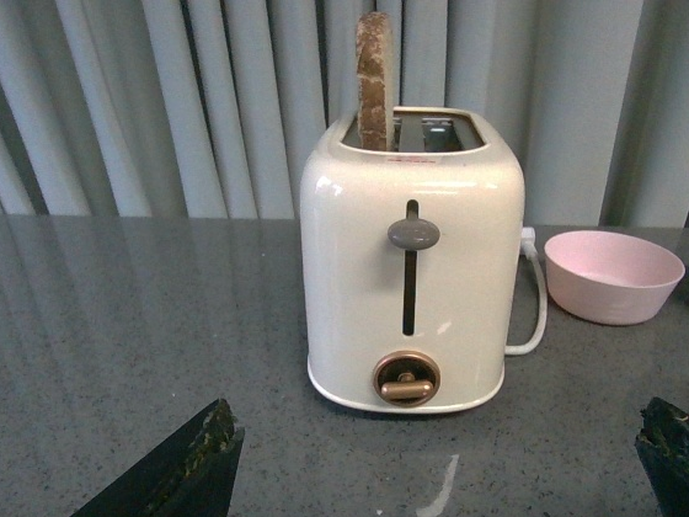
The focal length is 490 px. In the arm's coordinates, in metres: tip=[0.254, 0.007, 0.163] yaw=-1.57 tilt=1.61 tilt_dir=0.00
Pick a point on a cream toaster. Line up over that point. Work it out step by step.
Cream toaster: pixel (411, 264)
Going straight down, the gripper lands: below the picture
Offset right in the picture: about 0.006 m
Offset up in the picture: about 0.147 m
Picture right, in the arm's axes = (cos(yaw), sin(yaw)) = (cos(-1.57), sin(-1.57)) = (0.001, -1.000)
Picture up, in the arm's axes = (-sin(yaw), cos(yaw)) = (1.000, 0.001)
Move = offset right * picture right + offset up * picture up = 0.006 * (0.001, -1.000) + 0.147 * (1.000, 0.001) = (0.147, -0.006) m
Target = tip + move = (0.254, 0.007) + (0.147, -0.006) = (0.401, 0.001) m
Length of the move = sqrt(0.147^2 + (-0.006)^2) = 0.147 m
Lined up before the move (within 0.02 m)? 0.147 >= 0.02, so no
